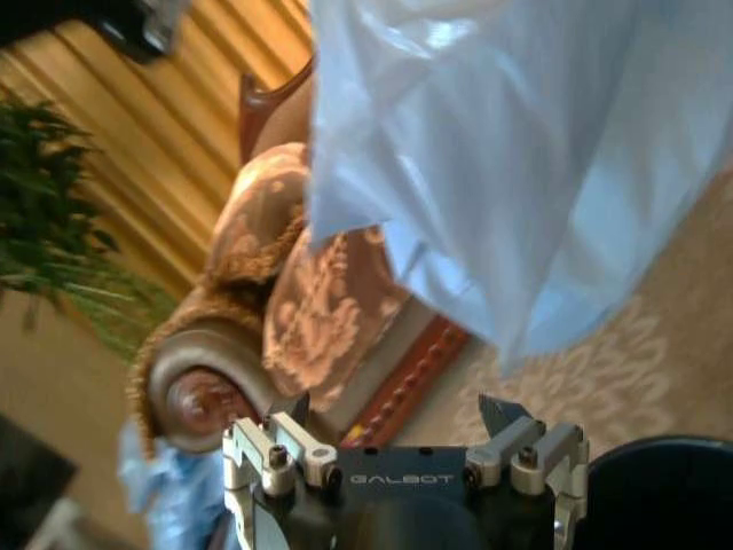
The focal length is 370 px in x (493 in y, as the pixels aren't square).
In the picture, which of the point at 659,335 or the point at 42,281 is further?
the point at 42,281

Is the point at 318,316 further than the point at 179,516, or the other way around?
the point at 179,516

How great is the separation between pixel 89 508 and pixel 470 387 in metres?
1.952

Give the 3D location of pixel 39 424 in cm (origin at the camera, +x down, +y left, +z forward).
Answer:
(50.9, 157.7, 176.8)

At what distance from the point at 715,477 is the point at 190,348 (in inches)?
34.24

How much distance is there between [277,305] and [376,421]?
0.316m

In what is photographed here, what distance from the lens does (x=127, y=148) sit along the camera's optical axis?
223.7 centimetres

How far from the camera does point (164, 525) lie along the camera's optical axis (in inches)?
49.17

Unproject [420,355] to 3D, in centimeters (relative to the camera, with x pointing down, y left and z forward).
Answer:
(12.4, -11.5, 84.2)

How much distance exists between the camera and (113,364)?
2.085 metres

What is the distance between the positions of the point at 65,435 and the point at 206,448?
57.17 inches

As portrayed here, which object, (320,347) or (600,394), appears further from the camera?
(320,347)

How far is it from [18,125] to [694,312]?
7.486 feet

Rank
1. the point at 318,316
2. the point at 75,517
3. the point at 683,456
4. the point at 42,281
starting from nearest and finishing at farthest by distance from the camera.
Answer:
the point at 683,456 → the point at 318,316 → the point at 42,281 → the point at 75,517

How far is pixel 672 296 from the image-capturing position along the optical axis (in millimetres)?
583

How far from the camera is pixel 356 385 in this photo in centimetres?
86.8

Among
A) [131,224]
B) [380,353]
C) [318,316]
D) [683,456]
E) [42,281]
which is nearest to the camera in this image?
[683,456]

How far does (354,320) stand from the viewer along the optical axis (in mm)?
737

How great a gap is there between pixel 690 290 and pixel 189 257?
2563mm

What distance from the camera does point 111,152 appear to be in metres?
2.235

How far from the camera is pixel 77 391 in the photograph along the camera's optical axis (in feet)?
6.315

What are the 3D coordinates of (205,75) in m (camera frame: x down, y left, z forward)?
(-0.900, 0.951, 2.145)

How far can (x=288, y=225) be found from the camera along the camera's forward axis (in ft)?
2.851
